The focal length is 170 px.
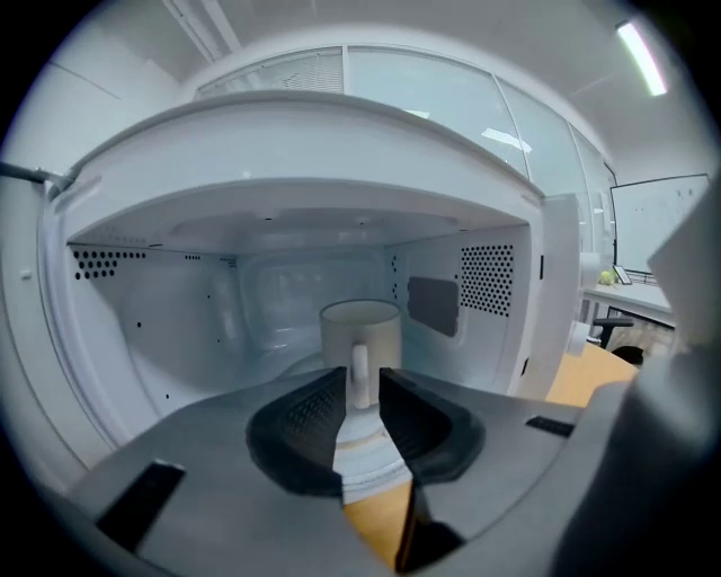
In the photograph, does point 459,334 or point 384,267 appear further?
point 384,267

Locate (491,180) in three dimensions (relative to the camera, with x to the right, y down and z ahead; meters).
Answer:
(0.071, -0.060, 0.072)

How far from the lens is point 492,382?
0.13 m

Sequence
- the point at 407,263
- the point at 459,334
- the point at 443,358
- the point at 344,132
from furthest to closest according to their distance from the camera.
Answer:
the point at 407,263, the point at 443,358, the point at 459,334, the point at 344,132

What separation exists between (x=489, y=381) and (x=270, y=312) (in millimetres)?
336

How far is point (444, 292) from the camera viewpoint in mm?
198

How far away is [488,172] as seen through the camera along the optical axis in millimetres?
70

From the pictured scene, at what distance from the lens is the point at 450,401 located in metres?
0.06

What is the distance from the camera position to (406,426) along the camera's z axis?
7.0cm

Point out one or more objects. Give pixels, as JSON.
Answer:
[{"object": "glass plate", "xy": [368, 432]}, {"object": "cup", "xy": [361, 328]}]

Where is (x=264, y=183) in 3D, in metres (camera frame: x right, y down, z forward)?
(-0.032, -0.034, 0.045)

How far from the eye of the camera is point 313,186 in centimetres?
5.3

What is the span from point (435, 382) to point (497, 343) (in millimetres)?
102

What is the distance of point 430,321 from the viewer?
0.23m

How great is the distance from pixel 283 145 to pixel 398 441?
5.49 inches

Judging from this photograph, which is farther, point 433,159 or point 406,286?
point 406,286

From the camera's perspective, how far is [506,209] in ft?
0.26

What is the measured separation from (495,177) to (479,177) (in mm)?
18
